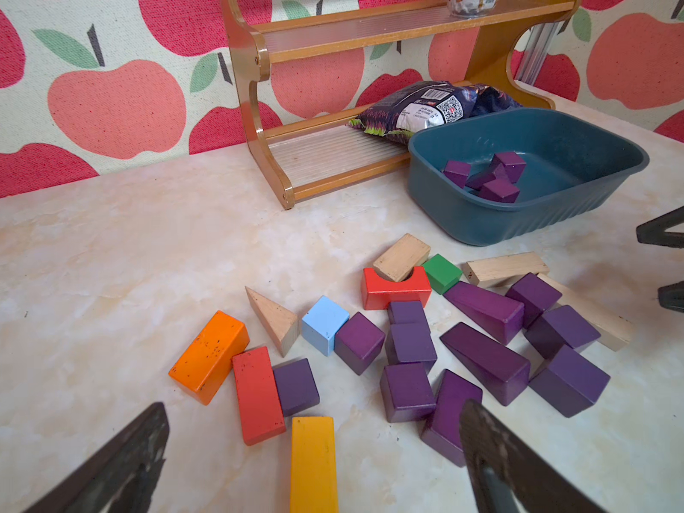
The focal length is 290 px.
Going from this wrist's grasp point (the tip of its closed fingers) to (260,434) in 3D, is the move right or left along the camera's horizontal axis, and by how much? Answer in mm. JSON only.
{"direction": "left", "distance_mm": 46}

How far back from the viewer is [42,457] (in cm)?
18.5

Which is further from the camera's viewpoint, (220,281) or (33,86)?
(33,86)

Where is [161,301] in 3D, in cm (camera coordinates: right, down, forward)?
(-18.4, 4.3, 27.3)

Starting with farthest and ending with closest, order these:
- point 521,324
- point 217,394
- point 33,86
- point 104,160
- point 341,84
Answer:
point 341,84
point 104,160
point 33,86
point 521,324
point 217,394

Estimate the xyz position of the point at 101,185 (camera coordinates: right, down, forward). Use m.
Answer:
(-0.364, -0.100, 0.392)

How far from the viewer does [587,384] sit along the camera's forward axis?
0.722 ft

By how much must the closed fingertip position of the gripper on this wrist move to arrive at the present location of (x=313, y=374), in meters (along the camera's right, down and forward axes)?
(-0.014, 0.043, 0.143)

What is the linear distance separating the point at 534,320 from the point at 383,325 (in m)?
0.127

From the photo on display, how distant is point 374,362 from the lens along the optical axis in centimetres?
24.9

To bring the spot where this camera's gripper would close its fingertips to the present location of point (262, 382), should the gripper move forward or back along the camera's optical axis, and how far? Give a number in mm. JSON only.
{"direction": "forward", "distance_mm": 120}

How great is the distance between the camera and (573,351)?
23.6 centimetres

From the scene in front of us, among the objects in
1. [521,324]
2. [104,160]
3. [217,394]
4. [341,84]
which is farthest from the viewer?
[341,84]

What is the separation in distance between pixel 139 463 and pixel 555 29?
91.9 centimetres

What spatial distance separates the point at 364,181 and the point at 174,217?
0.875 feet

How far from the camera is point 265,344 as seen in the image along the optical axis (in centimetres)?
25.3

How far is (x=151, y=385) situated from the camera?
222mm

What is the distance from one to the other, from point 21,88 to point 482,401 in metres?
0.637

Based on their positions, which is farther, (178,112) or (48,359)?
(178,112)

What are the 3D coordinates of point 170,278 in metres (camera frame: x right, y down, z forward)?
(-0.187, 0.023, 0.292)

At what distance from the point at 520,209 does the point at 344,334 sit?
20.1 cm

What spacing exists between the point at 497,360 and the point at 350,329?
11.4 centimetres

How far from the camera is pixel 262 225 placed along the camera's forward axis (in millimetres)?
352

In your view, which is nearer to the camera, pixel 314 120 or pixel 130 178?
pixel 130 178

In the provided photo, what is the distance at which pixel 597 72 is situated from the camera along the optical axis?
2.057 feet

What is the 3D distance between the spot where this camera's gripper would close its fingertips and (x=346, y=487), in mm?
137

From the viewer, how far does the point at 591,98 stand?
64.6 centimetres
